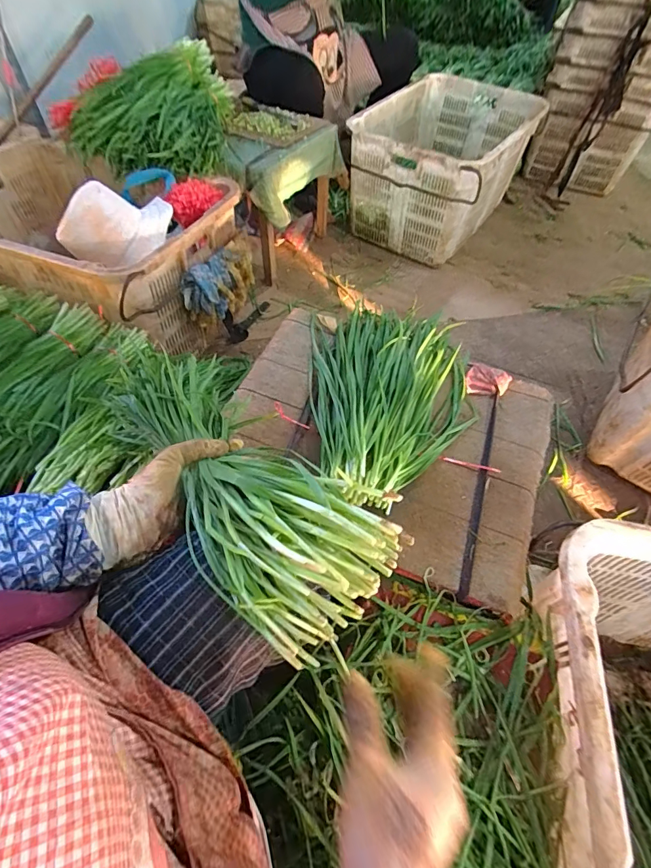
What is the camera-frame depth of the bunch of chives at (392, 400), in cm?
63.1
